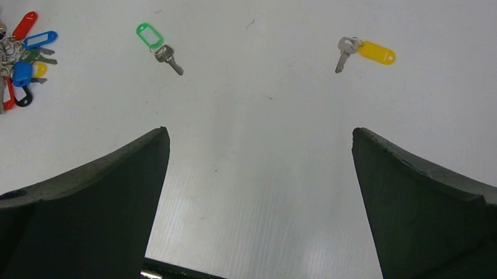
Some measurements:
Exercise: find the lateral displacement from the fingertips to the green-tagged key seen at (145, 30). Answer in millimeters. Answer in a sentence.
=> That's 162 millimetres left.
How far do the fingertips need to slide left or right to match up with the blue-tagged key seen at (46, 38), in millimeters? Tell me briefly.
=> 306 millimetres left, more or less.
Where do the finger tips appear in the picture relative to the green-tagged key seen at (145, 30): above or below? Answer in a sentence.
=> The finger tips appear below the green-tagged key seen at (145, 30) in the picture.
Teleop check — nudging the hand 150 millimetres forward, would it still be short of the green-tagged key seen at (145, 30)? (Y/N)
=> Y
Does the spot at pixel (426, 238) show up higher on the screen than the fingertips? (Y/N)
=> N.
